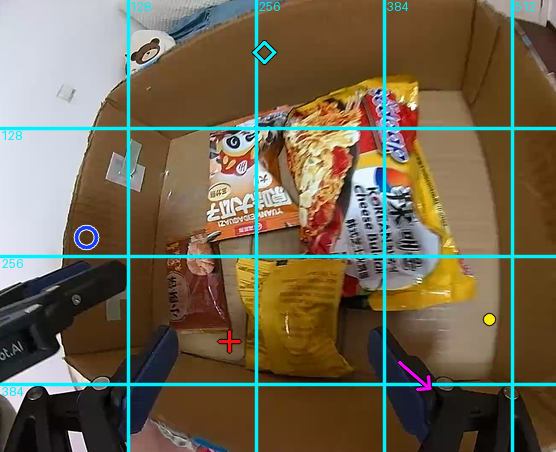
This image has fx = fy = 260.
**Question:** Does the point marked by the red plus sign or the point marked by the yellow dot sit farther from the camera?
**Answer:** The point marked by the red plus sign.

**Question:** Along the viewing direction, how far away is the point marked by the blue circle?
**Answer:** 17.2 cm.

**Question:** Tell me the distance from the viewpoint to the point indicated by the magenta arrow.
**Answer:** 6.2 cm.

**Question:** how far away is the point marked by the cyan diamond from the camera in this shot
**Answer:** 18.0 cm.

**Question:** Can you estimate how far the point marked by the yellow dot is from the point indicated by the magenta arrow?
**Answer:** 11.4 cm.

